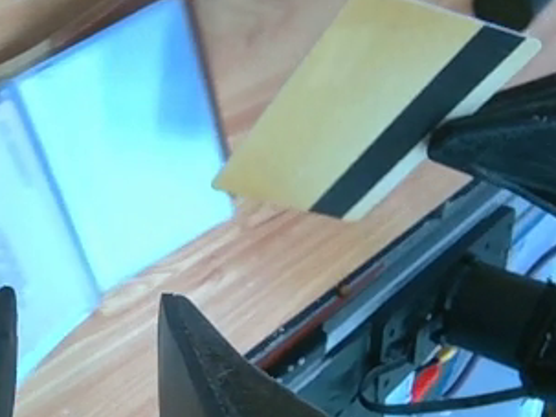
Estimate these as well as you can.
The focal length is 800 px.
**In this image, which is closer: pixel (83, 267) or pixel (454, 208)?**
pixel (83, 267)

**Tell me if pixel (65, 41) is nearer to the camera than 500mm.**
yes

**which is deeper pixel (428, 383) or pixel (492, 90)**
pixel (428, 383)

**distance pixel (83, 267) and pixel (454, 208)
Answer in millimeters. Number only.**
363

**What is the Euclidean distance between pixel (492, 90) and pixel (333, 116), in millimeters? Number only.**
43

**Depth ordering question: pixel (333, 116) in front of pixel (483, 309) relative to the camera?**
yes

